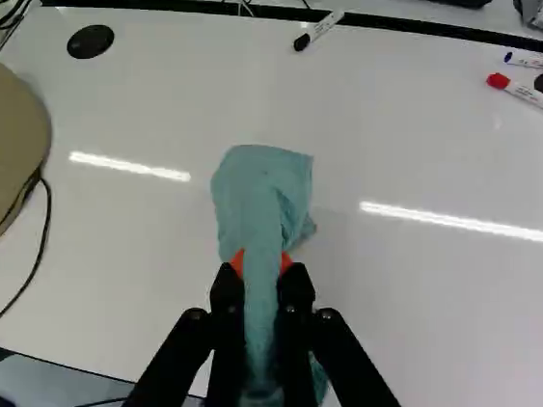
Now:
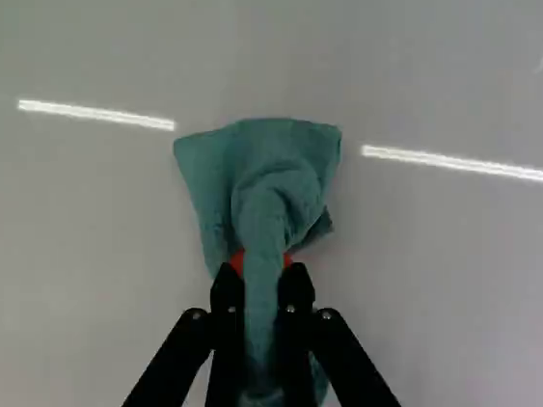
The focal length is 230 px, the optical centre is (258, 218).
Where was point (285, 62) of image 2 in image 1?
[299, 120]
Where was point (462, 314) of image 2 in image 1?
[429, 286]
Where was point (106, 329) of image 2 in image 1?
[165, 287]
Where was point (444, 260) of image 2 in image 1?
[411, 246]
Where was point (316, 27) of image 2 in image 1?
[318, 101]
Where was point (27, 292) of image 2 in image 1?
[107, 259]
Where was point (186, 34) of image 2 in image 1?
[237, 102]
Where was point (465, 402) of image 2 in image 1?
[441, 357]
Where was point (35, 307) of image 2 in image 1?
[111, 270]
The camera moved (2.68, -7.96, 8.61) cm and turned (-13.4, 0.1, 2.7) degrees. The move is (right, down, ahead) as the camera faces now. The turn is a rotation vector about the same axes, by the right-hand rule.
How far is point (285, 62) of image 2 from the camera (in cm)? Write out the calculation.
Match in image 1: (299, 120)
Lens distortion: small
Corrected for the turn = (299, 120) rotated by (13.4, -0.1, -2.7) degrees = (298, 46)
Disparity in y = 46 − 62 = -16 px
Pixels from centre = 46 − 218 = -172 px
Depth = (focal length × move down − pixels from centre × move ahead) ÷ disparity = (230 × (-7.96) − (-172) × 8.61) ÷ (-16) = (-1830.8 − (-1480.92)) ÷ (-16) = -349.88 ÷ (-16) = 21.9 cm
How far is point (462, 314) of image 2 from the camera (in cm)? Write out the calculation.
Match in image 1: (429, 286)
Lens distortion: small
Corrected for the turn = (429, 286) rotated by (13.4, -0.1, -2.7) degrees = (424, 223)
Disparity in y = 223 − 314 = -91 px
Pixels from centre = 223 − 218 = 5 px
Depth = (focal length × move down − pixels from centre × move ahead) ÷ disparity = (230 × (-7.96) − 5 × 8.61) ÷ (-91) = (-1830.8 − 43.05) ÷ (-91) = -1873.85 ÷ (-91) = 20.6 cm
